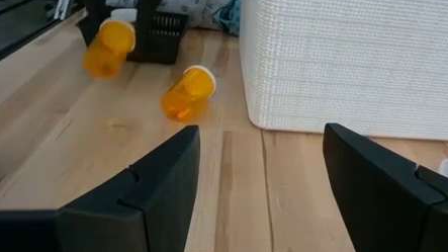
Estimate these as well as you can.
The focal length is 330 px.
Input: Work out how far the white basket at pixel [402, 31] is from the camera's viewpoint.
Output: Approx. 31.8 cm.
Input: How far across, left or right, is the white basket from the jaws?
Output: Right by 15.0 cm.
